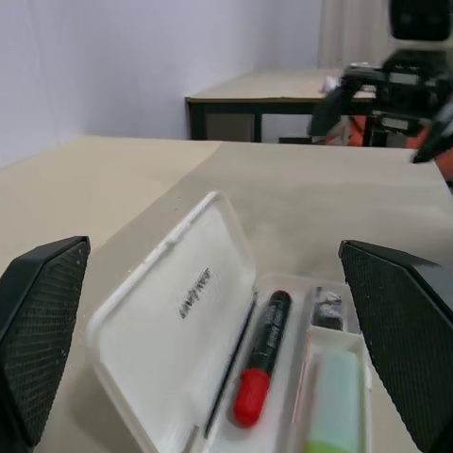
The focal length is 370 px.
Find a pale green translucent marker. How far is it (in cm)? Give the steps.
Location: (336, 412)
Opposite edges: (314, 400), (359, 402)
Span in pixels = √((359 - 314)² + (402 - 400)²) = 45 px
Real span ≈ 2.6 cm
Distance = focal length · real span / span in pixels = 370 · 2.6 / 45 = 21.4 cm
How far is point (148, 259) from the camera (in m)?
0.204
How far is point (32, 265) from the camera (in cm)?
7.4
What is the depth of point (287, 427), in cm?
20.8
